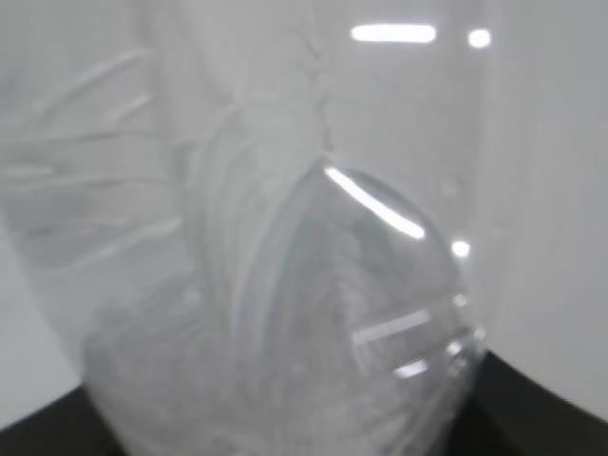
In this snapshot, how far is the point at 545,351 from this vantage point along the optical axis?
268 mm

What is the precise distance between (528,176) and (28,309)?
33.6 cm

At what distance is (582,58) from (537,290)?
0.15 metres

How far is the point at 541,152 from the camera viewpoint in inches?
11.62

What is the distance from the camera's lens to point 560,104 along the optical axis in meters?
0.30

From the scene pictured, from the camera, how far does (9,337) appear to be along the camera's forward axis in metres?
0.32

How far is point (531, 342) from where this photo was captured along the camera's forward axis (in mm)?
270

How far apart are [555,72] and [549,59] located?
0.01m

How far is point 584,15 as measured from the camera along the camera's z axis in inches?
12.27

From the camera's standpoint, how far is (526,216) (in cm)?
28.7

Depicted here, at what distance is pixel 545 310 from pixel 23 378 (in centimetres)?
32.9

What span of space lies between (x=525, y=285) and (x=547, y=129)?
10.0 cm

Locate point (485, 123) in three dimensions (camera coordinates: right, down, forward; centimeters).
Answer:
(11.9, -5.7, 31.0)

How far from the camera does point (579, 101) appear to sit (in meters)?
0.30

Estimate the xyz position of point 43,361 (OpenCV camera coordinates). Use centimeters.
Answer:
(-17.1, 9.8, 30.5)

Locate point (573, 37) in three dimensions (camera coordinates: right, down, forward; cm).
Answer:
(17.6, -11.4, 30.9)

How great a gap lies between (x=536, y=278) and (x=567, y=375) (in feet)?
0.18

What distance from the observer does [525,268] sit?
280 millimetres
